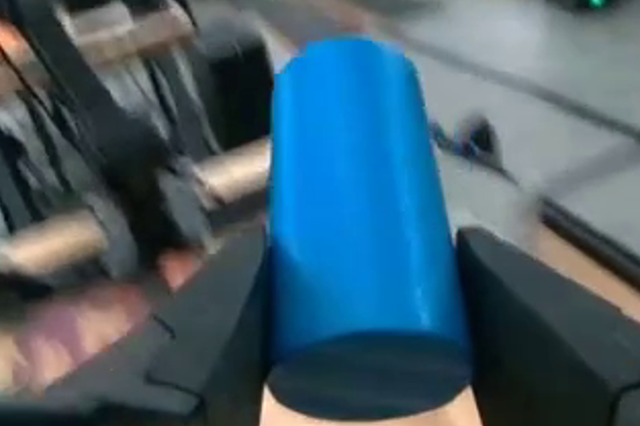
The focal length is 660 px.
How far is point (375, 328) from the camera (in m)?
0.082
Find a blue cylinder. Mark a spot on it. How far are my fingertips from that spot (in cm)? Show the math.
Where the fingertips would meet: at (368, 254), depth ≈ 10.9 cm
Blue cylinder: at (373, 349), depth ≈ 8.5 cm
Ahead = object depth - fingertip depth = 8.5 - 10.9 = -2.4 cm
Right of the fingertips ≈ -0.2 cm
Down from the fingertips ≈ 0.8 cm
Distance = √(ahead² + right² + down²) = √((-2.4)² + (-0.2)² + 0.8²) = 2.5 cm
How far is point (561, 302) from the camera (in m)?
0.076
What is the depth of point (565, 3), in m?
3.712
